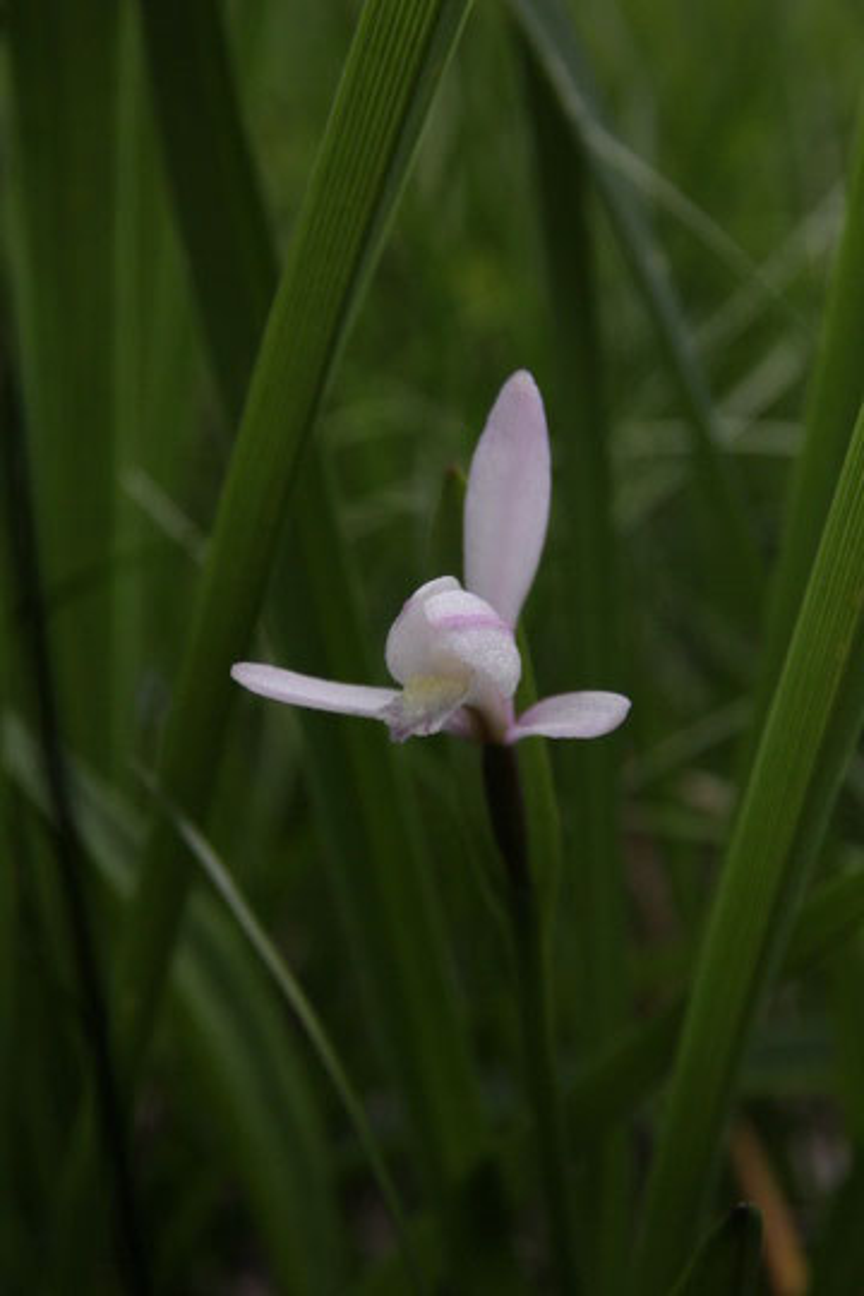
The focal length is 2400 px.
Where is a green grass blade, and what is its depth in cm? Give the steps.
Location: (306, 1023)
Opposite edges: (176, 817), (421, 1287)
Apparent size = sqrt((421 - 176)^2 + (1287 - 817)^2) = 530 px
Actual size ≈ 4.3 cm
Depth = focal length * actual size / apparent size = 2400 * 4.3 / 530 = 19.5 cm
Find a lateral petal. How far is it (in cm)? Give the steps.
Location: (310, 690)
Opposite edges: (231, 673), (387, 704)
Apparent size = sqrt((387 - 231)^2 + (704 - 673)^2) = 159 px
Actual size ≈ 1.1 cm
Depth = focal length * actual size / apparent size = 2400 * 1.1 / 159 = 16.6 cm
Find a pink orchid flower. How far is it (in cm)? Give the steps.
Location: (476, 615)
Opposite edges: (404, 740), (538, 394)
Apparent size = sqrt((538 - 404)^2 + (740 - 394)^2) = 371 px
Actual size ≈ 2.5 cm
Depth = focal length * actual size / apparent size = 2400 * 2.5 / 371 = 16.2 cm
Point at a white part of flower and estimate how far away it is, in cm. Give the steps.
Location: (510, 498)
Opposite edges: (500, 615), (522, 370)
Apparent size = sqrt((522 - 500)^2 + (615 - 370)^2) = 246 px
Actual size ≈ 1.7 cm
Depth = focal length * actual size / apparent size = 2400 * 1.7 / 246 = 16.6 cm
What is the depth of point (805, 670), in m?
0.171
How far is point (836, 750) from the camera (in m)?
0.177
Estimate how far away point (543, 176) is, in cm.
24.4
